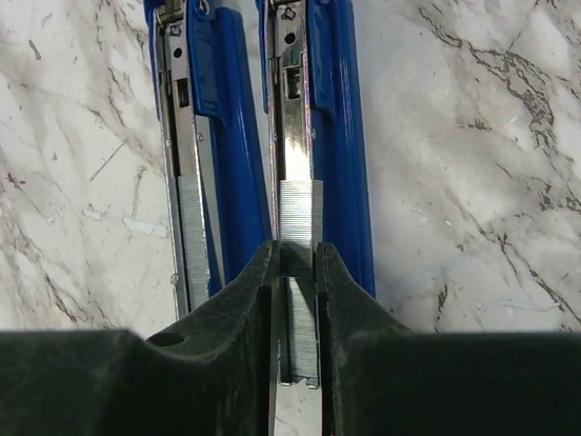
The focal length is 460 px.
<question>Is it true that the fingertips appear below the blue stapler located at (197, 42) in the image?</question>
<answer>Yes.</answer>
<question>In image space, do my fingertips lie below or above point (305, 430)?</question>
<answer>The fingertips appear above point (305, 430) in the 2D image.</answer>
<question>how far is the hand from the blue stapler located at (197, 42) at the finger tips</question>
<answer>The blue stapler located at (197, 42) lies roughly 9.0 centimeters from the fingertips.</answer>
